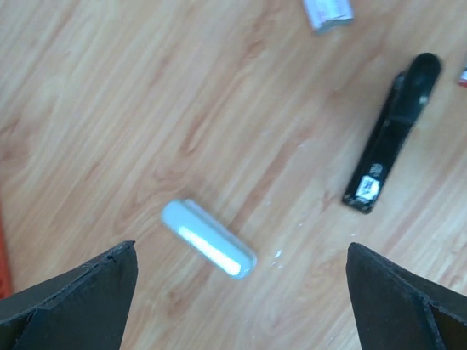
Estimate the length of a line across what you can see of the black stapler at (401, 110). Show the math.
Actual size ≈ 14.8 cm
Endpoints: (358, 210), (427, 53)
Size in the image = √((427 - 358)² + (210 - 53)²) = 171 px
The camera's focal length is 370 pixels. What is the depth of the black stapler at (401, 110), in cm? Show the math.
Depth = focal length × actual size / size in the image = 370 × 14.8 / 171 = 32.0 cm
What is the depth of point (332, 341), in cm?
37.0
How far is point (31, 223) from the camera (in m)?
0.44
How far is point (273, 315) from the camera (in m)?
0.38
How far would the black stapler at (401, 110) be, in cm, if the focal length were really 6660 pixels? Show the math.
Depth = focal length × actual size / size in the image = 6660 × 14.8 / 171 = 576.4 cm
